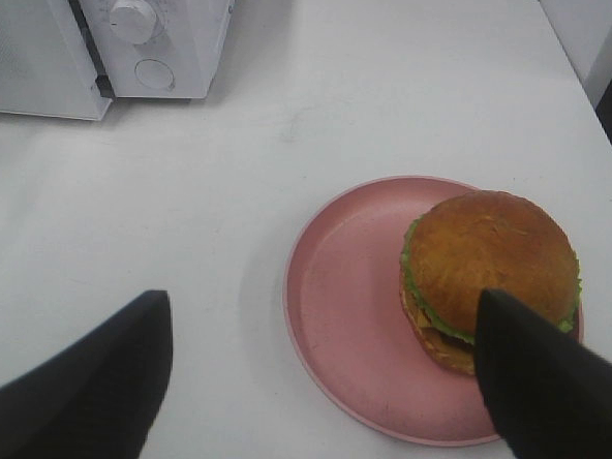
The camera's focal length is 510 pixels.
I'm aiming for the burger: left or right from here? Should be right.
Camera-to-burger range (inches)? That's 11.9 inches.
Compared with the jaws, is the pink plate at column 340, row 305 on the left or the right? That's right.
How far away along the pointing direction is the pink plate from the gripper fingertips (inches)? Around 8.9 inches to go.
